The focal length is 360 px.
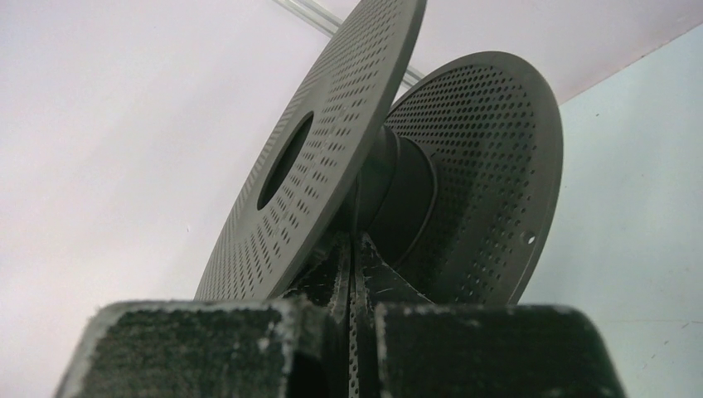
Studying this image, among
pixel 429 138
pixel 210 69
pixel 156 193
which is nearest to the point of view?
pixel 429 138

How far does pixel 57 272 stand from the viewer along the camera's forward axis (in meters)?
0.521

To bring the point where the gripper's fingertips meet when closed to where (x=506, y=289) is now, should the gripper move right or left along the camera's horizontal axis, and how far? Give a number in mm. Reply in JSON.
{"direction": "right", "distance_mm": 49}

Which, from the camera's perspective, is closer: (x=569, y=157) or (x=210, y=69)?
(x=569, y=157)

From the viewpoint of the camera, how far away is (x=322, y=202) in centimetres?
9.9

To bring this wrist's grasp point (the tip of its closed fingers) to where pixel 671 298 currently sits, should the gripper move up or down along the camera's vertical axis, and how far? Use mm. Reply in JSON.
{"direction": "down", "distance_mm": 67}

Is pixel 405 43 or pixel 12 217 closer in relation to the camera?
pixel 405 43

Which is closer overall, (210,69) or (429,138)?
(429,138)

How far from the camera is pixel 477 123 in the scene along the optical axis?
16.3 centimetres

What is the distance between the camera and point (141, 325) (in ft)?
0.110

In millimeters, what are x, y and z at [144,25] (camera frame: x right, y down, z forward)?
(-380, -318, 639)

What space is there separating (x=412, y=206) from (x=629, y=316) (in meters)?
0.298

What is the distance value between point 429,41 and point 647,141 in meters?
0.405

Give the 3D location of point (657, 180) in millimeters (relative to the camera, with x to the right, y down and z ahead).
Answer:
(328, -22, 381)

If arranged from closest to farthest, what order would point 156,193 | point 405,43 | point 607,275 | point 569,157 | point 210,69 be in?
point 405,43, point 607,275, point 569,157, point 156,193, point 210,69

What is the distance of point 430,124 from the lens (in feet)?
0.643

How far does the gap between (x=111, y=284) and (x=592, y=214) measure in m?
0.680

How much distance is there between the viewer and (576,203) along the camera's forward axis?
0.472 metres

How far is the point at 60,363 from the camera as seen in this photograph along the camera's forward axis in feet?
1.632

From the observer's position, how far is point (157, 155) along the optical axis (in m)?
0.599

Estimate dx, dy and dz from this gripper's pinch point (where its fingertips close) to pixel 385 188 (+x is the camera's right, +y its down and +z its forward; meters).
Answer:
(0.015, -0.023, 0.020)

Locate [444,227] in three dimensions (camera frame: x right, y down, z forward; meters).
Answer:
(0.039, 0.012, 0.154)

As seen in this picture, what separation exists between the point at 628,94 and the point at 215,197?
652 millimetres

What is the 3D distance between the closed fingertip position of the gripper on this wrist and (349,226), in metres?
0.008

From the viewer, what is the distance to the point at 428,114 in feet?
0.663

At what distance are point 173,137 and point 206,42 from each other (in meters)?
0.198

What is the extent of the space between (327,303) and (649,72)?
609 mm
